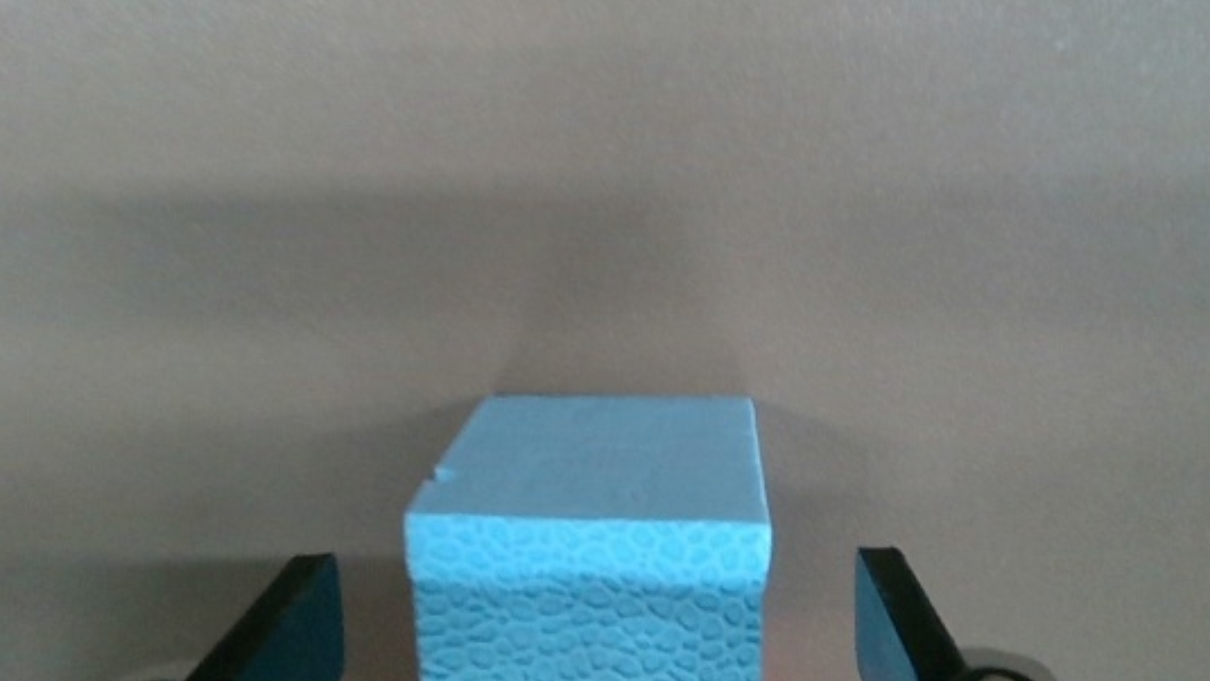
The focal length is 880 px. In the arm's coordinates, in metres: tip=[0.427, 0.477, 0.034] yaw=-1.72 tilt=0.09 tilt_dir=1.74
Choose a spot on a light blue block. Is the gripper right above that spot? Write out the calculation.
Light blue block: at (591, 609)
Where the gripper would land: (599, 566)
Gap right in the picture ≈ 0.002 m
Gap up in the picture ≈ 0.005 m (measured in the arm's xy plane; from this camera angle, the point appears below the landing spot)
Picture right, in the arm's axes = (cos(yaw), sin(yaw)) = (cos(-1.72), sin(-1.72)) = (-0.149, -0.989)
Picture up, in the arm's axes = (-sin(yaw), cos(yaw)) = (0.989, -0.149)
Move = gap right × picture right + gap up × picture up = 0.002 × (-0.149, -0.989) + 0.005 × (0.989, -0.149) = (0.005, -0.003) m
Goal = tip + move = (0.427, 0.477) + (0.005, -0.003) = (0.432, 0.474) m
Length of the move = √(0.005² + (-0.003)²) = 0.006 m
Lined up (within 0.02 m)? 0.006 < 0.02, so yes
